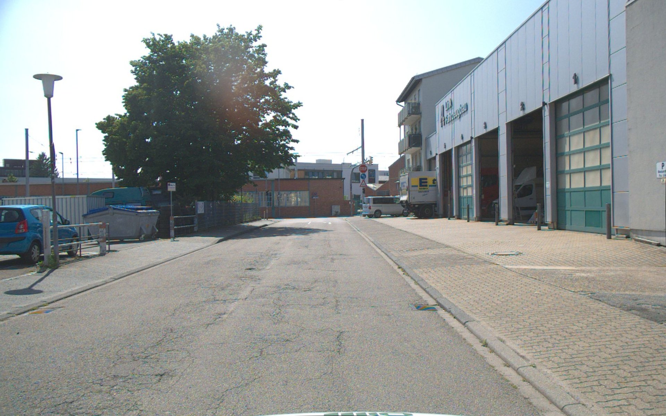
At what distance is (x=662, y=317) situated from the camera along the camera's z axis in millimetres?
6535

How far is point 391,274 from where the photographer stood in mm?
12669

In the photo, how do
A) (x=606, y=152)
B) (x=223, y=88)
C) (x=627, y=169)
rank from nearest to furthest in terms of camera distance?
1. (x=627, y=169)
2. (x=606, y=152)
3. (x=223, y=88)

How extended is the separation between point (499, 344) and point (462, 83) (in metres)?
31.6

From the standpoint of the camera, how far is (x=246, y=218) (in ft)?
155

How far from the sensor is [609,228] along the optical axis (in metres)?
16.6

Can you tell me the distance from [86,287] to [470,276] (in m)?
7.67

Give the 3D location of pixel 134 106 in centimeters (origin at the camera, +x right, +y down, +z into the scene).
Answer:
(-1251, -575, 3439)

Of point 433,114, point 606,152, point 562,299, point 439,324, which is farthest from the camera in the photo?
point 433,114

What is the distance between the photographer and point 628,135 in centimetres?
1626

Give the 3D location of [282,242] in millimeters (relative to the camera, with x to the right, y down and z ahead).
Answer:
(-2223, 1453, 22410)

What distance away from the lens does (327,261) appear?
50.1 feet

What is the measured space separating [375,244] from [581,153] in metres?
8.05

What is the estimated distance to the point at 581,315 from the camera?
7.03 metres

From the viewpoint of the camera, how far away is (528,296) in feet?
28.3

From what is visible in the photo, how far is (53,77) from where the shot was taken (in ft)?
44.9

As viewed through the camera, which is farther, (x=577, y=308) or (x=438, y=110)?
(x=438, y=110)

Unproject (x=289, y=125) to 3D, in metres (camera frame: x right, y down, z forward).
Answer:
(-3.38, -5.17, 38.32)

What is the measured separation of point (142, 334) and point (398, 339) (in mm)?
3121

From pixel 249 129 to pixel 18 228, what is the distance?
23268 millimetres

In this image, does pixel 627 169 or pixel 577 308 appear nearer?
pixel 577 308

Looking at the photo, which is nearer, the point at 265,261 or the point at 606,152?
the point at 265,261

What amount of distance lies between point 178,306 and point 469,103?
2825 cm
